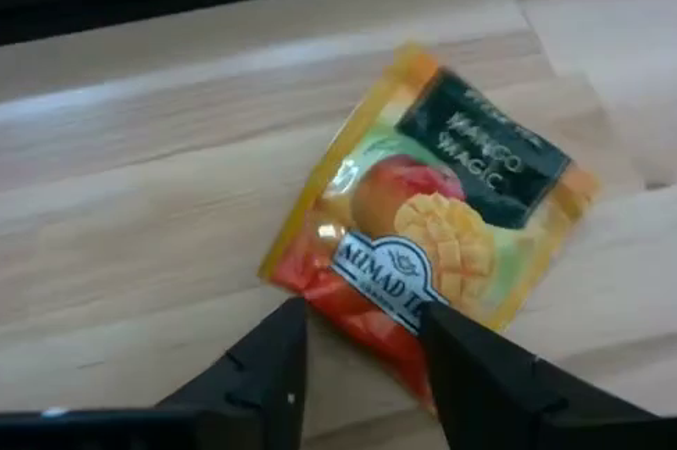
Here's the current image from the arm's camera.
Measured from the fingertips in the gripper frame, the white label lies 0.3 cm right, 1.1 cm up and 0.8 cm forward.
